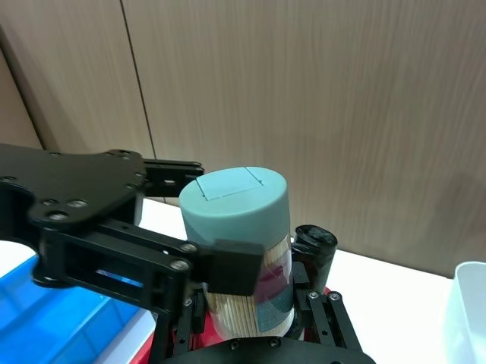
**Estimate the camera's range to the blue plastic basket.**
42.5 centimetres

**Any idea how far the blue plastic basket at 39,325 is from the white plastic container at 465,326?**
52.8 centimetres

